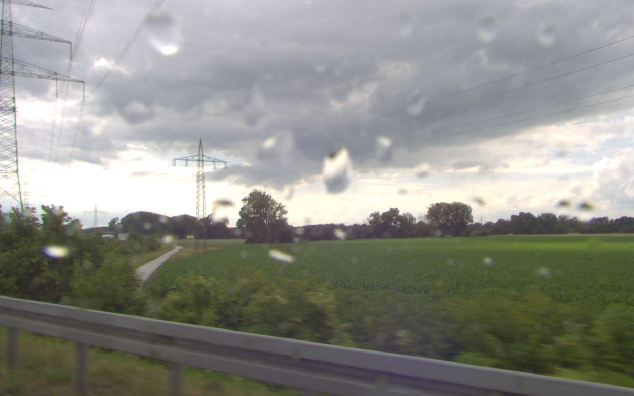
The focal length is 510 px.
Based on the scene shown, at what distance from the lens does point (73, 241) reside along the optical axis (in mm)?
12135

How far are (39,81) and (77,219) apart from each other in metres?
4.40

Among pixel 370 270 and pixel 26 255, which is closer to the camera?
pixel 26 255

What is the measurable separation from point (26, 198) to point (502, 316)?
65.4 ft

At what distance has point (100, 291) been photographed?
9.44m

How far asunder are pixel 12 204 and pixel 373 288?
1232 inches

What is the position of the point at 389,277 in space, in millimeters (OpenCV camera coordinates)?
(6635, 7052, 46685)

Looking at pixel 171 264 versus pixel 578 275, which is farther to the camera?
pixel 171 264

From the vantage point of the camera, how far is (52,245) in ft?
38.0

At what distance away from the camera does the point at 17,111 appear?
29.7ft

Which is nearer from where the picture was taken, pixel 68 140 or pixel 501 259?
pixel 68 140

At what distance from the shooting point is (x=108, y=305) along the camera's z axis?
946cm

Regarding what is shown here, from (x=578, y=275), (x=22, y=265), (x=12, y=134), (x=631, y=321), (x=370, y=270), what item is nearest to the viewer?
(x=12, y=134)

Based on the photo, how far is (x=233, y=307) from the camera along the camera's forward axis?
9.96 metres

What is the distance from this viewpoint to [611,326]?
66.4ft

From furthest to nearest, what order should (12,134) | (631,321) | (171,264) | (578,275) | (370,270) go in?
(171,264) → (370,270) → (578,275) → (631,321) → (12,134)

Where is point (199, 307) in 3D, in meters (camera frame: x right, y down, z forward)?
(-2.41, 2.18, 10.66)

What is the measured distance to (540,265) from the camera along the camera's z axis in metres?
59.4

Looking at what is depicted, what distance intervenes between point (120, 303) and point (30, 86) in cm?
392

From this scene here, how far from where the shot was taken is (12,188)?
29.9 ft

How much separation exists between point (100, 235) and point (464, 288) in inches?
1161

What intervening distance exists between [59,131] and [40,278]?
341 cm

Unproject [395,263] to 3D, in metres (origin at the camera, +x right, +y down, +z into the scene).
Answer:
(9.76, 7.85, 63.02)
